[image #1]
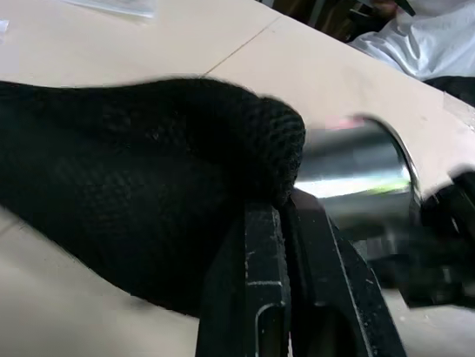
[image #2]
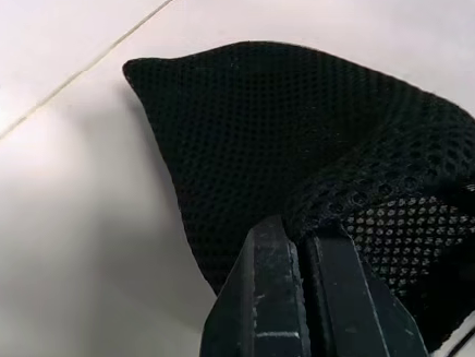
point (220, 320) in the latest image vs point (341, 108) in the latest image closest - point (220, 320) in the latest image
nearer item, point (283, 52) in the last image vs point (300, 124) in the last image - point (300, 124) in the last image
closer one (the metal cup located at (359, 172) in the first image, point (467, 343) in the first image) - the metal cup located at (359, 172) in the first image
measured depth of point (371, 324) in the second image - 2.4 inches
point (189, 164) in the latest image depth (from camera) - 6.1 inches
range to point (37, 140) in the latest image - 7.8 inches
